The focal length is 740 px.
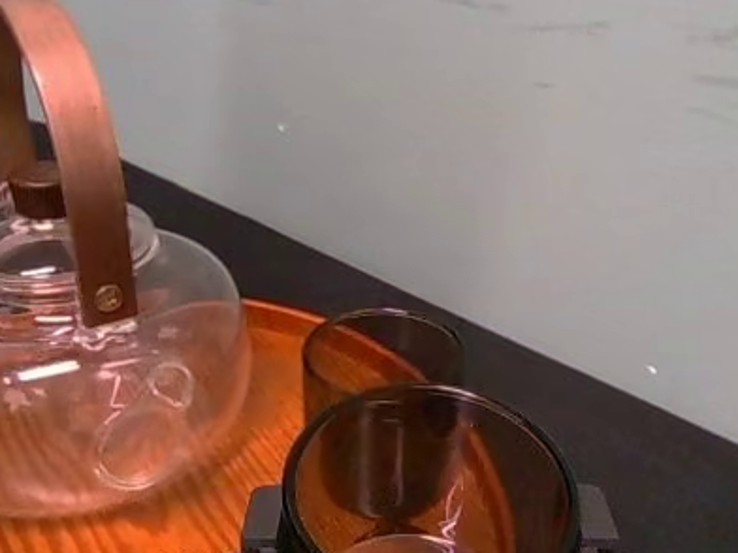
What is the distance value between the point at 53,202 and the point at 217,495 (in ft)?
0.438

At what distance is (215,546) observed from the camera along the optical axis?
282 mm

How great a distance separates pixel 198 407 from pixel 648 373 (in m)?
0.232

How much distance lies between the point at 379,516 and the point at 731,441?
225 millimetres

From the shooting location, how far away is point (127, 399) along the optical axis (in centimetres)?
26.9

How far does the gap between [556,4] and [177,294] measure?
22.8cm

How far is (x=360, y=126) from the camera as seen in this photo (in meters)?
0.482

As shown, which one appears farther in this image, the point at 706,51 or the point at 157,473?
the point at 706,51

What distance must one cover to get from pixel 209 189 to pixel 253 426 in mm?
325

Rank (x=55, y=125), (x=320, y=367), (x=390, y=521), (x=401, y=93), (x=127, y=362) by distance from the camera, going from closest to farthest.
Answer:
(x=390, y=521) < (x=55, y=125) < (x=127, y=362) < (x=320, y=367) < (x=401, y=93)

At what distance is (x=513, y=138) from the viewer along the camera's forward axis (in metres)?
0.402

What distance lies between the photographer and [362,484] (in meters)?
0.198

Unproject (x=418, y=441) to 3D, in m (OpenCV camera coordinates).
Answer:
(0.013, 0.044, 0.198)

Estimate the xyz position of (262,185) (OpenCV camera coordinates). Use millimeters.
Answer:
(-81, -70, 576)

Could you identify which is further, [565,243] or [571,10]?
[565,243]

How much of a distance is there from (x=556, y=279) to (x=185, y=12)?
363 millimetres

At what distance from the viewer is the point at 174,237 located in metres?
0.342

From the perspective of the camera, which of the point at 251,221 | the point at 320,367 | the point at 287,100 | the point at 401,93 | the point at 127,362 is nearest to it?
the point at 127,362

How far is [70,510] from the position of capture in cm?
27.8

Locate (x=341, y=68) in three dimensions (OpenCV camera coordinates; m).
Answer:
(-0.017, -0.134, 0.479)

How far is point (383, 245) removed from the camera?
49.9 centimetres

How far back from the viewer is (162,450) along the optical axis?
27.9 centimetres

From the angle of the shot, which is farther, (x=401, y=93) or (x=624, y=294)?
(x=401, y=93)
